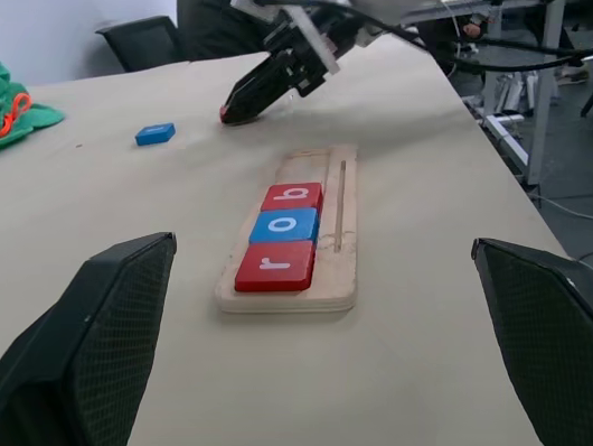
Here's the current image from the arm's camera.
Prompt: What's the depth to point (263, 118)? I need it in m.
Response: approx. 0.404 meters

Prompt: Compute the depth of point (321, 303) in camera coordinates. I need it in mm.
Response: approx. 174 millimeters

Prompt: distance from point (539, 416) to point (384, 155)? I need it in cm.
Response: approx. 23.7 centimeters

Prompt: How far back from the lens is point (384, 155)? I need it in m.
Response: approx. 0.298 meters

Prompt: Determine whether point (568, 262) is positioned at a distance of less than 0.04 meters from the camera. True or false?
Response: false

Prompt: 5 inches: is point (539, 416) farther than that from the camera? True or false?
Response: false

